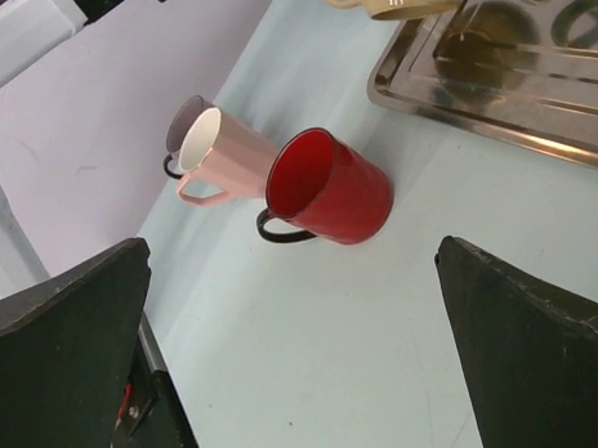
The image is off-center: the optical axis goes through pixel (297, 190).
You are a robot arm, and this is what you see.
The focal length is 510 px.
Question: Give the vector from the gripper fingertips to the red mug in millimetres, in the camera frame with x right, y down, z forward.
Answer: 23, -17, 264

